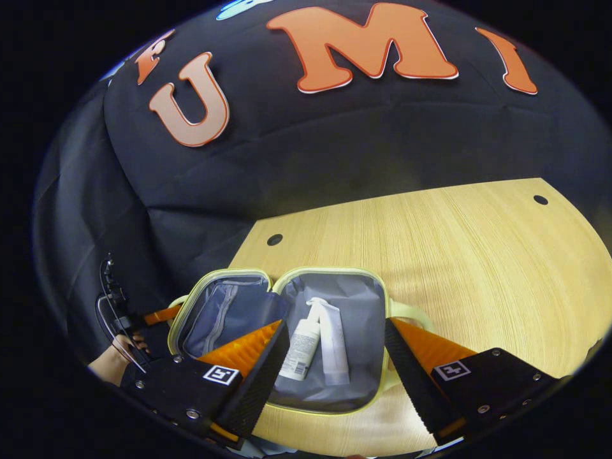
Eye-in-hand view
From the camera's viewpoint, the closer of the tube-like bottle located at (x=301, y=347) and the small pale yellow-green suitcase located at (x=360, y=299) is the tube-like bottle.
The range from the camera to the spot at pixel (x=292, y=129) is 43.6 centimetres.
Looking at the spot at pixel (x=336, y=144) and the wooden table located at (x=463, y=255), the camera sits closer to the wooden table located at (x=463, y=255).
